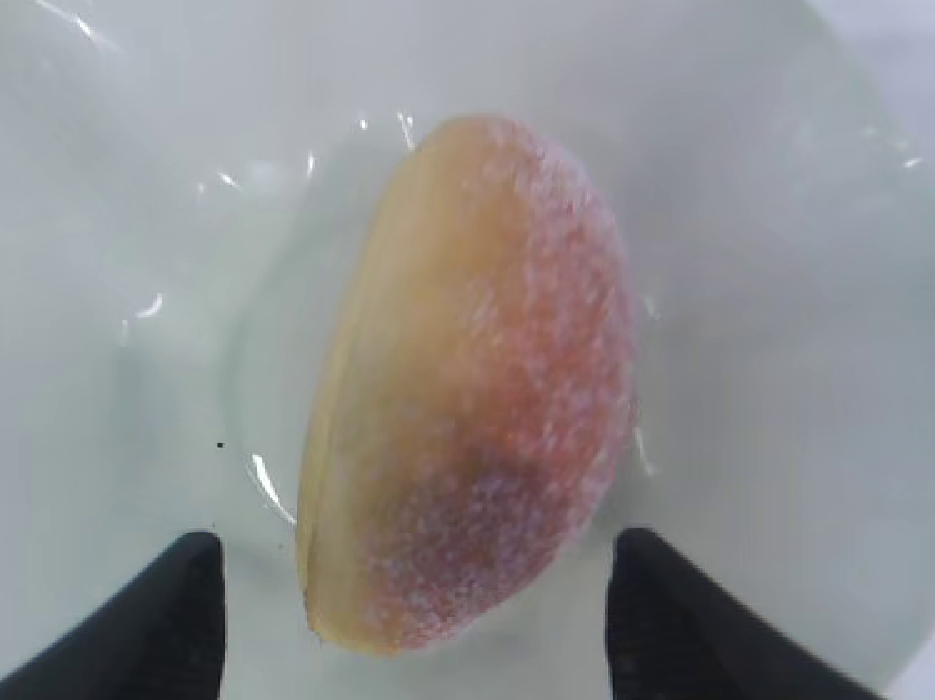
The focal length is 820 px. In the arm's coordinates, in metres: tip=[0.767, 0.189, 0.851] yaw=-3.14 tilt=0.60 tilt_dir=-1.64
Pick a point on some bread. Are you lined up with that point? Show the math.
Bread: at (465, 437)
Going straight down, the gripper lands at: (414, 587)
Offset right in the image ≈ 0.007 m
Offset up in the image ≈ 0.022 m
Image right, in the arm's axes = (cos(yaw), sin(yaw)) = (cos(-3.14), sin(-3.14)) = (-1.000, -0.002)
Image up, in the arm's axes = (-sin(yaw), cos(yaw)) = (0.002, -1.000)
Move = offset right * image right + offset up * image up = 0.007 * (-1.000, -0.002) + 0.022 * (0.002, -1.000) = (-0.007, -0.022) m
Target = tip + move = (0.767, 0.189) + (-0.007, -0.022) = (0.760, 0.167) m
Length of the move = sqrt((-0.007)^2 + (-0.022)^2) = 0.023 m
Lined up (within 0.02 m)? 0.023 >= 0.02, so no
